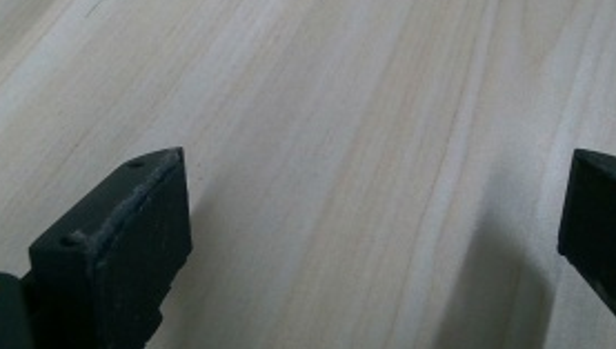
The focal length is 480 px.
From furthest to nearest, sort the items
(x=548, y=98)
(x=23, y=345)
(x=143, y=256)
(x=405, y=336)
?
(x=548, y=98), (x=405, y=336), (x=143, y=256), (x=23, y=345)

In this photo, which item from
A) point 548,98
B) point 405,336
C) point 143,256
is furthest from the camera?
point 548,98

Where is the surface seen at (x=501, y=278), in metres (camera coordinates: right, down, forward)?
(0.043, 0.023, 0.107)

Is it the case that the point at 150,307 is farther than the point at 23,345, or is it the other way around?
the point at 150,307

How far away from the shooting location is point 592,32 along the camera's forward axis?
0.133m

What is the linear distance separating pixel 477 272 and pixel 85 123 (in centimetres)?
9.7

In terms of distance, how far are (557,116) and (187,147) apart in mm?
94

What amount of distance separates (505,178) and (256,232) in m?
0.061

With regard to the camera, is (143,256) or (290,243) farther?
(290,243)

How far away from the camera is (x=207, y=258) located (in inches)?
4.20

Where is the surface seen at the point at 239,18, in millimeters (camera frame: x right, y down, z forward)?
(-18, -42, 129)

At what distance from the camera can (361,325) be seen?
103mm

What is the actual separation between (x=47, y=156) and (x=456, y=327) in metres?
0.099

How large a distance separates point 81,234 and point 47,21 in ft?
0.283

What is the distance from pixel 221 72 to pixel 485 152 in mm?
70

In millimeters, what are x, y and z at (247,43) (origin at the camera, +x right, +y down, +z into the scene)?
(-16, -35, 127)

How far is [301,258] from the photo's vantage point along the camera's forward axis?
107 mm

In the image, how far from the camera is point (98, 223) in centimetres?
6.8

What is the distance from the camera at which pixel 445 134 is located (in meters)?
0.120

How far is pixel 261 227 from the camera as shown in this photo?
11.0cm

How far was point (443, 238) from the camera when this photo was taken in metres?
0.110

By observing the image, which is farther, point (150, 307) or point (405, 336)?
point (405, 336)

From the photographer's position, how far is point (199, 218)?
11.0 centimetres
